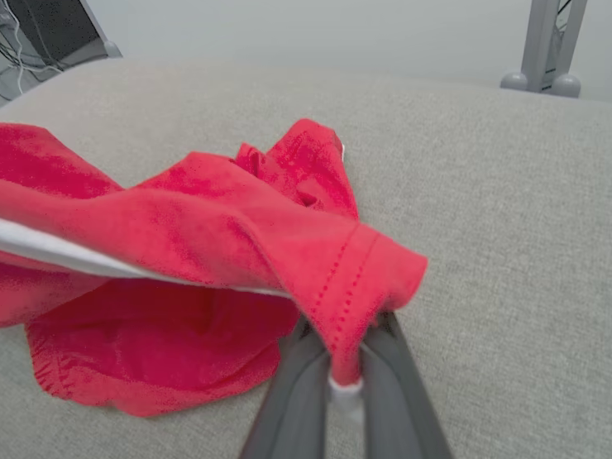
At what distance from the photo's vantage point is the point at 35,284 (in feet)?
0.604

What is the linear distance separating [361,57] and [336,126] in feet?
1.449

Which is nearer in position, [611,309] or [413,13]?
[611,309]

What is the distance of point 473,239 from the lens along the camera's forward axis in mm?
241

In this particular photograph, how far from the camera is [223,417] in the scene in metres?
0.205

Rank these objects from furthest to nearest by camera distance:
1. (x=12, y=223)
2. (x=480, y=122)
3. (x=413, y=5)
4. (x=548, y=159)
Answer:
(x=413, y=5) > (x=480, y=122) > (x=548, y=159) > (x=12, y=223)

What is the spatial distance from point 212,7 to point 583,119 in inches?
30.01

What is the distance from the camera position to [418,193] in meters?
0.279

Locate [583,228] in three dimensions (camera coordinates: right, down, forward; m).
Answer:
(0.167, -0.001, 0.231)

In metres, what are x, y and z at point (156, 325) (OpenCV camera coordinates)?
(-0.081, 0.052, 0.226)

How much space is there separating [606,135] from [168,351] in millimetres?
341

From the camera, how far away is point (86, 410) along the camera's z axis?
22.8 centimetres

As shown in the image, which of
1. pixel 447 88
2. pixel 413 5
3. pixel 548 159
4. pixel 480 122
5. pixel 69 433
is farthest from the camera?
pixel 413 5

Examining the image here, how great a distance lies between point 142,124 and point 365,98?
23.2 cm

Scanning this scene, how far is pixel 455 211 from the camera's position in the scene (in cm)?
26.1

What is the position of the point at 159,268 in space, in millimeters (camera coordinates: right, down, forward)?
(-45, 12, 128)

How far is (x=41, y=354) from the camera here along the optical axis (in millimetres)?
240

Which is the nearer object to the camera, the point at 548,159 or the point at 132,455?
the point at 132,455

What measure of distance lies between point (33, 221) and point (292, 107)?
30.0 centimetres

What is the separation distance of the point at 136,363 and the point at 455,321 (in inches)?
6.75

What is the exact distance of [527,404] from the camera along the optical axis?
0.569 feet

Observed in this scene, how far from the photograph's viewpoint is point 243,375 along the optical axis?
0.682 feet

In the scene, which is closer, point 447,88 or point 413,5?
point 447,88
